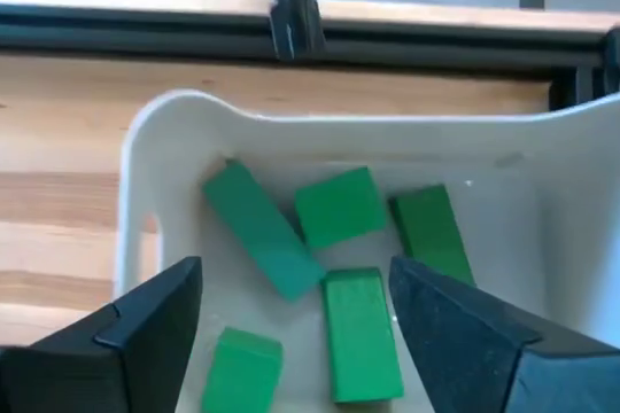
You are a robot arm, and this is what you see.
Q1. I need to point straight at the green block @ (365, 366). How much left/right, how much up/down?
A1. Right by 37 millimetres, down by 74 millimetres.

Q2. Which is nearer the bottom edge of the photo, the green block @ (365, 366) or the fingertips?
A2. The green block @ (365, 366).

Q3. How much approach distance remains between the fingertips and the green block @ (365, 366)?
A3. 40 millimetres.

